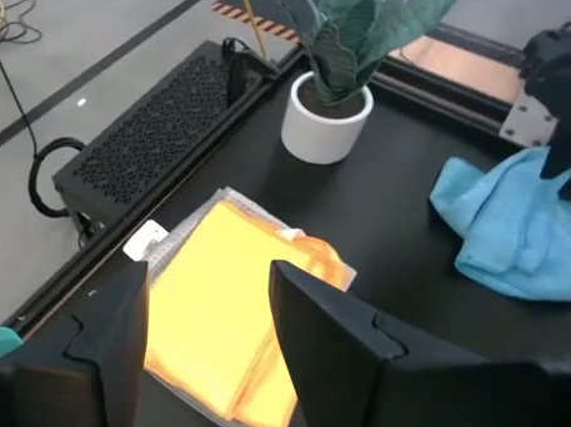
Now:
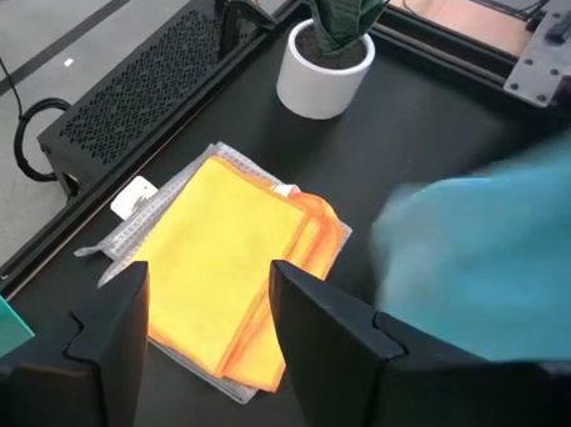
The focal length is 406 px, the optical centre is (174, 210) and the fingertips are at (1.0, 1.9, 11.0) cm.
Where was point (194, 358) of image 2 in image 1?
[203, 400]
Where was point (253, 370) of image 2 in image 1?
[262, 413]
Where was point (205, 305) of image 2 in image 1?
[214, 346]
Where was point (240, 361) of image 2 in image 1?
[249, 403]
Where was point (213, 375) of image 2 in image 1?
[222, 417]
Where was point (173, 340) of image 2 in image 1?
[182, 381]
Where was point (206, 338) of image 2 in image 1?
[215, 380]
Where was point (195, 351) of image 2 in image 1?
[204, 392]
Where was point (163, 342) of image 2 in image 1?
[173, 383]
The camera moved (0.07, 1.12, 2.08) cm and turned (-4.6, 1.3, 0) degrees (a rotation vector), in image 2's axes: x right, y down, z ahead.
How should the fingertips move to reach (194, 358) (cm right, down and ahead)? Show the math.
Same point in image 1: (203, 400)
Lens distortion: small
Corrected for the turn = (203, 400) rotated by (4.6, -1.3, 0) degrees = (193, 361)
Shift in y = 361 − 358 = 3 px, too small to triangulate
Depth ≈ 32.5 cm
Right of the camera = (x − centre x) × depth ÷ focal length = (194 − 174) × 32.5 ÷ 406 = 1.6 cm
Down from the camera = (y − centre y) × depth ÷ focal length = (358 − 210) × 32.5 ÷ 406 = 11.8 cm
Offset = (right, down, depth) − fingertips = (1.6, 11.8, 32.5) − (1.0, 1.9, 11.0) = (0.6, 9.9, 21.5) cm
Would closing now pinch that exact spot? no
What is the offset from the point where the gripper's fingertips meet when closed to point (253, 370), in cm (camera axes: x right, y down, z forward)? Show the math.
Same point in image 1: (262, 413)
Lens distortion: small
Corrected for the turn = (262, 413) rotated by (4.6, -1.3, 0) degrees = (249, 373)
Shift in x = 249 − 253 = -4 px, too small to triangulate
Depth ≈ 33.4 cm
Right of the camera = (x − centre x) × depth ÷ focal length = (253 − 174) × 33.4 ÷ 406 = 6.5 cm
Down from the camera = (y − centre y) × depth ÷ focal length = (370 − 210) × 33.4 ÷ 406 = 13.2 cm
Offset = (right, down, depth) − fingertips = (6.5, 13.2, 33.4) − (1.0, 1.9, 11.0) = (5.5, 11.3, 22.4) cm
Would closing now pinch that exact spot? no
